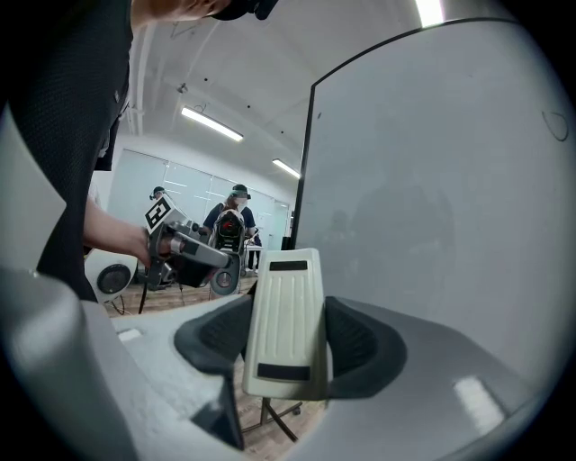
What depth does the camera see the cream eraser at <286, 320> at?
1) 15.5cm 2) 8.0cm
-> 2
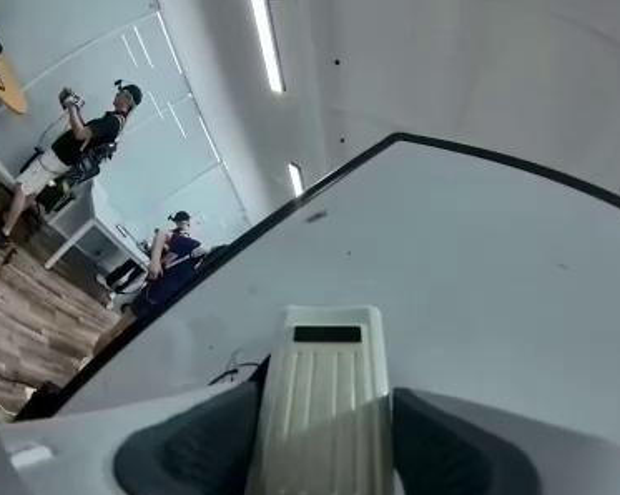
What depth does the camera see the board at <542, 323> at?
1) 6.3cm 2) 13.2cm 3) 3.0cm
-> 2
